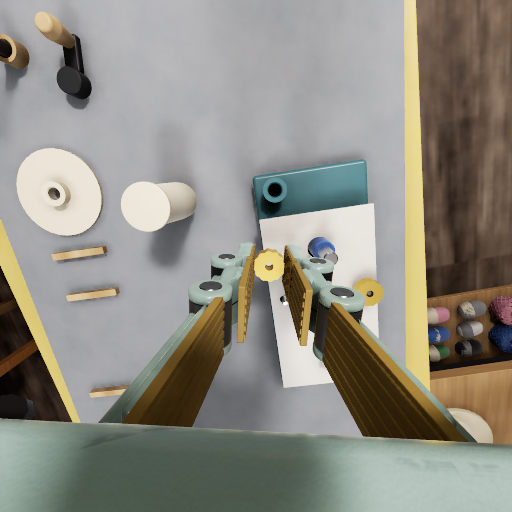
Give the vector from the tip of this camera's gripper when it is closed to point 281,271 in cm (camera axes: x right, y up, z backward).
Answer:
(1.0, 0.0, -1.5)

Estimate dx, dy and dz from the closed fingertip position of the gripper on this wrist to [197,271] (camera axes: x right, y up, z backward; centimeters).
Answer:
(-7.7, -0.6, -10.5)

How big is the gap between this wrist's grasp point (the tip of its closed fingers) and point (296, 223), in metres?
0.071

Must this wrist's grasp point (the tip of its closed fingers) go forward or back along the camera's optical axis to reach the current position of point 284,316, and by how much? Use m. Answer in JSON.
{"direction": "forward", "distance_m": 0.075}

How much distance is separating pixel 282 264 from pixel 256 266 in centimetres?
2.1

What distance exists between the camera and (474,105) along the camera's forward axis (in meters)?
0.970

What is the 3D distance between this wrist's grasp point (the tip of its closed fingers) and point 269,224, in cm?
6.6

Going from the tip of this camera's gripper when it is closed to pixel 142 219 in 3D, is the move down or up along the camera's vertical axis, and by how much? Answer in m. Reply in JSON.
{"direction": "up", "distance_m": 0.040}

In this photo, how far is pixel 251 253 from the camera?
18.8 cm

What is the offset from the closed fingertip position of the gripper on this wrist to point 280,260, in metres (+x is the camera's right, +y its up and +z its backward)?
(0.009, 0.009, -0.013)

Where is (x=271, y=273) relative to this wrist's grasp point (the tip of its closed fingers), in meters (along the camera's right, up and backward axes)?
(0.002, -0.002, -0.016)

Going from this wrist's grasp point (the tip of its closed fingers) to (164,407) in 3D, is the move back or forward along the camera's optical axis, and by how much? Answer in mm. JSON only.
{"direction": "back", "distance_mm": 131}

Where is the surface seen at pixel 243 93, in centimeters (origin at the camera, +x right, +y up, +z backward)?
(-1.2, 15.7, -25.6)

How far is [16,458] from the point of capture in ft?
0.084

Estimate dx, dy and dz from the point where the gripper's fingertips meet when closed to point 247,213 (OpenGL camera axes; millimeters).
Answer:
(-20, 58, -86)

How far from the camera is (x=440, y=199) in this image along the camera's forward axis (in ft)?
3.473

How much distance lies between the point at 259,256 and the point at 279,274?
0.073ft

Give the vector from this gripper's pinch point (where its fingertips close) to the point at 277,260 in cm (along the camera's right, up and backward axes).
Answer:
(0.7, 0.9, -1.3)

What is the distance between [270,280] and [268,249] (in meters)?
0.025

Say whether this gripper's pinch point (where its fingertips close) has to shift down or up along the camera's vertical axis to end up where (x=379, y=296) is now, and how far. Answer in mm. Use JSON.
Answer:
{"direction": "down", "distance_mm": 26}
